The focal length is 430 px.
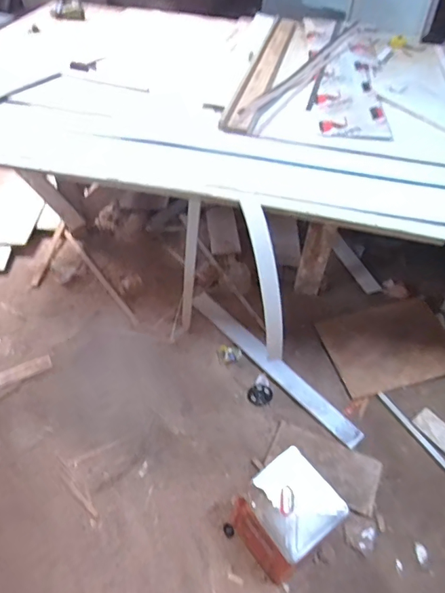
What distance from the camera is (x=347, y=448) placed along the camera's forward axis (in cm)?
167.8

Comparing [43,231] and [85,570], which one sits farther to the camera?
[43,231]

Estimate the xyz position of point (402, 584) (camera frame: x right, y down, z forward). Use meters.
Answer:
(0.579, 0.926, 1.393)

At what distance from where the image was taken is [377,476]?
1.591 m

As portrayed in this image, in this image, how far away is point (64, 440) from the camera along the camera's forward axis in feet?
5.574

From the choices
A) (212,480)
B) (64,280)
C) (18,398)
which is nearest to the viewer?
(212,480)

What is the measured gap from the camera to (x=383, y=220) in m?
1.245

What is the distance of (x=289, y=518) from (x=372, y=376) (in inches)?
34.05

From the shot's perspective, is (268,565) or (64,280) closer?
(268,565)

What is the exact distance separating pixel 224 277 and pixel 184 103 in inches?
34.41

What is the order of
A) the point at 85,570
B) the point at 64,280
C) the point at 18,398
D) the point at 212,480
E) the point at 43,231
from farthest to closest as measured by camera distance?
the point at 43,231
the point at 64,280
the point at 18,398
the point at 212,480
the point at 85,570

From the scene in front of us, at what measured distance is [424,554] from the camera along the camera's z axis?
1.446 metres

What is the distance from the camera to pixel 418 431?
5.614ft

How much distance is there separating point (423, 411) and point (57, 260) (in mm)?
1970

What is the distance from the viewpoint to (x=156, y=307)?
2.197 m

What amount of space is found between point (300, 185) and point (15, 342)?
147.9cm

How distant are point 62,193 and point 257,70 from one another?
1.178 m

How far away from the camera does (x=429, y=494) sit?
1.567m

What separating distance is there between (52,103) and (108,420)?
4.417ft

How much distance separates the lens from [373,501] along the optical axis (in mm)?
1544

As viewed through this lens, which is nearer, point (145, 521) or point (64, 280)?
point (145, 521)

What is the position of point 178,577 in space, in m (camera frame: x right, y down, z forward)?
(-0.139, 0.894, 1.377)

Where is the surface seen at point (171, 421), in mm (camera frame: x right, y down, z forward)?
(-214, 520, 1808)
